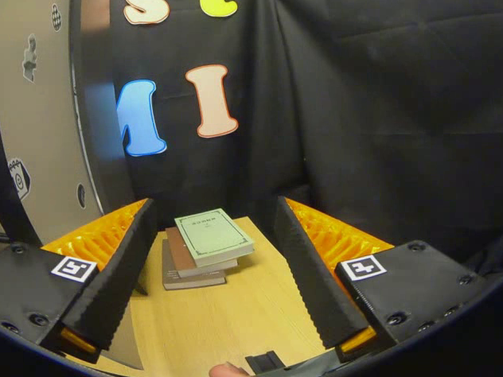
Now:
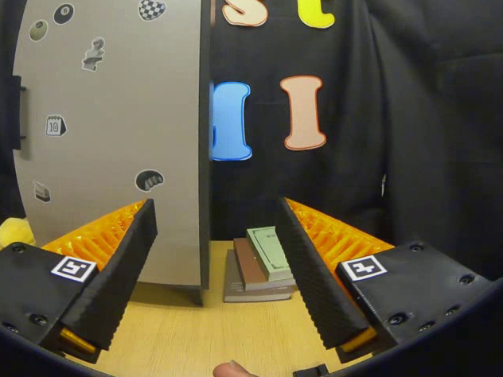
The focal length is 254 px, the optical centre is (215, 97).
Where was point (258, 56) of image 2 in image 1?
[161, 52]
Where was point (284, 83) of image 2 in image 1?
[189, 75]
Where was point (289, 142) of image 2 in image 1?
[201, 131]
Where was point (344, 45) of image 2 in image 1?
[249, 31]
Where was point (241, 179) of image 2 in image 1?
[160, 171]
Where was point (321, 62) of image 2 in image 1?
[225, 50]
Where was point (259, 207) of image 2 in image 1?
[182, 197]
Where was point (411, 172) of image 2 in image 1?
[330, 150]
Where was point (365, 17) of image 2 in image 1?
[270, 1]
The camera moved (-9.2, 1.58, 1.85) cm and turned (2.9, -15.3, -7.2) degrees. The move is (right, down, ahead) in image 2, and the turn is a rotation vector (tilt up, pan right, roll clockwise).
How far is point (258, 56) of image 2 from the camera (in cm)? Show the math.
In image 1: (161, 52)
Lens distortion: too large to triangulate
Depth by eye: about 89.9 cm
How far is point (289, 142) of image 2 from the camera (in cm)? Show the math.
In image 1: (201, 131)
Lens distortion: too large to triangulate
Depth by eye: about 86.2 cm
